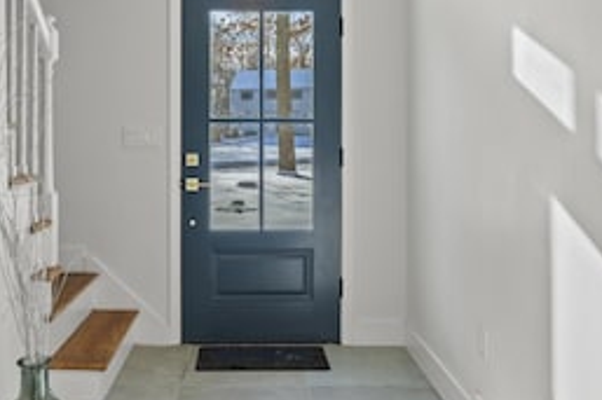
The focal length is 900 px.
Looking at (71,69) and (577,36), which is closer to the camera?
(577,36)

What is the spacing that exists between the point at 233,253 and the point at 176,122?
0.81 metres

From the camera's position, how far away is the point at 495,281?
3.38 m

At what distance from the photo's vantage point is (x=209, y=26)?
16.5 feet

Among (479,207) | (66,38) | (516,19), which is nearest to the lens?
(516,19)

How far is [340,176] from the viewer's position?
517cm

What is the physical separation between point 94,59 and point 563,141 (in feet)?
10.3

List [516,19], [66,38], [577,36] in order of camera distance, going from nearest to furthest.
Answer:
[577,36]
[516,19]
[66,38]

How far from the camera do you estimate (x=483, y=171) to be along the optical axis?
350cm

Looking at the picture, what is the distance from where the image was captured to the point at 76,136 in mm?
5029

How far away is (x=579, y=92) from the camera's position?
246 cm

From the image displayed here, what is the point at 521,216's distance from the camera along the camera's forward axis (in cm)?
303

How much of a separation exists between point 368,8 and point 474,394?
2354mm

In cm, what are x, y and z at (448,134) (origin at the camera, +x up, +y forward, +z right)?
(30, 410, 66)

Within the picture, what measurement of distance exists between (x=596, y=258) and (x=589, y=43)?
22.1 inches

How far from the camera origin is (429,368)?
450 centimetres

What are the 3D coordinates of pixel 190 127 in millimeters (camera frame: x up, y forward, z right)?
(414, 5076, -627)

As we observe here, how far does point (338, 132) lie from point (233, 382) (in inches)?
61.5

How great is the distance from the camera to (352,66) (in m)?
5.11

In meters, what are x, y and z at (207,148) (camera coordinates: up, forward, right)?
(0.30, 5.09, -0.53)

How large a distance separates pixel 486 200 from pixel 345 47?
1.90 metres

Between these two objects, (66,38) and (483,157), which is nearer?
(483,157)

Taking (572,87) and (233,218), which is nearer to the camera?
(572,87)
